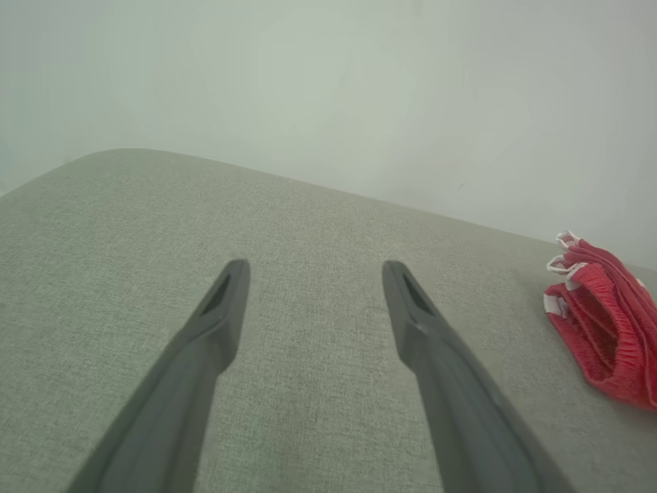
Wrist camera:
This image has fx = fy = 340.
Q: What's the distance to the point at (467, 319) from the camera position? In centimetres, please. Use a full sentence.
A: In this image, the depth of the point at (467, 319) is roughly 27.5 centimetres.
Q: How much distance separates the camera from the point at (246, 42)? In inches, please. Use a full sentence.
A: The camera sees the point at (246, 42) at a depth of 21.2 inches.
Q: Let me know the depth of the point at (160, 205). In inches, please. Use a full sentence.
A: The camera is separated from the point at (160, 205) by 12.5 inches.
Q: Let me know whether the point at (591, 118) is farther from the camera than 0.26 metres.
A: Yes
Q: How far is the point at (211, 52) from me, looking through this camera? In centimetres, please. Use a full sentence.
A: The camera sees the point at (211, 52) at a depth of 54.6 centimetres.
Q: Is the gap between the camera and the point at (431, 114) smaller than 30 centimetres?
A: No
